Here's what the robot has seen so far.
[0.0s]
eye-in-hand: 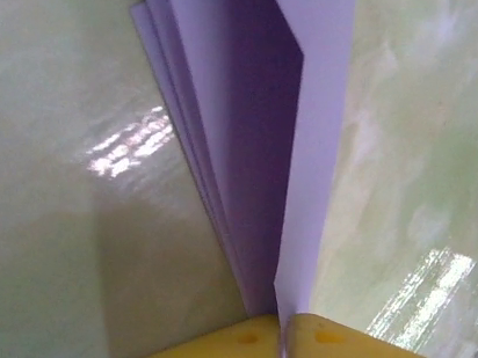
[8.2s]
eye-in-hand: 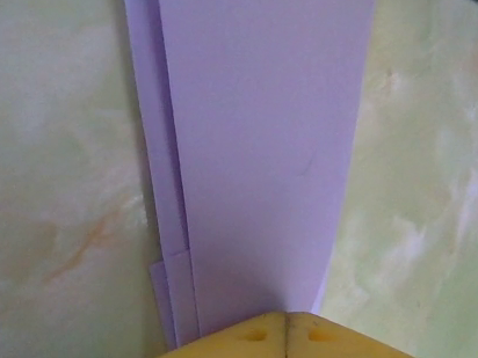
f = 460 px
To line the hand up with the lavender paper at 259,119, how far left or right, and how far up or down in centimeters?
0.5 centimetres left, 3.8 centimetres up
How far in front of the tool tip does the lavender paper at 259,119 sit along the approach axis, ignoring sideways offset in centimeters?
roughly 1.0 centimetres
